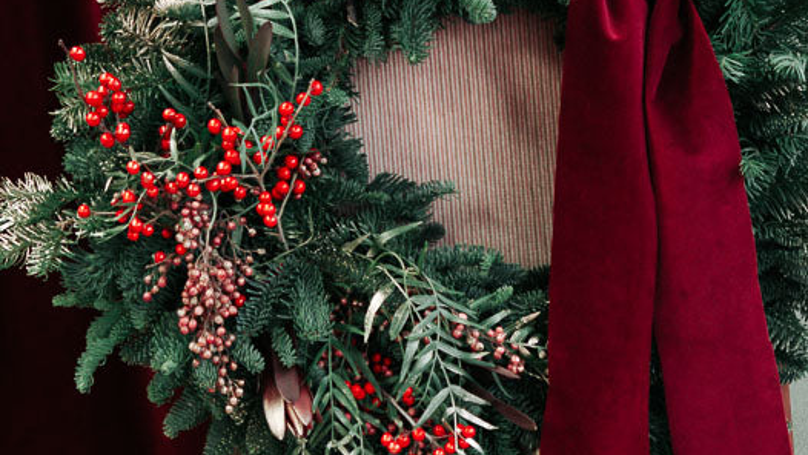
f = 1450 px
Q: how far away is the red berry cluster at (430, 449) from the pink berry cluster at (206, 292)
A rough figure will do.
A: 0.18 m
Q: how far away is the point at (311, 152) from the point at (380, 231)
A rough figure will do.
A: 0.07 m
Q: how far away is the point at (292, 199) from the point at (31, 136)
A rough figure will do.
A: 0.54 m
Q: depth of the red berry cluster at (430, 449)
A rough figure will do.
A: 0.93 m
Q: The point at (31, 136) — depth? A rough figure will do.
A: 1.40 m
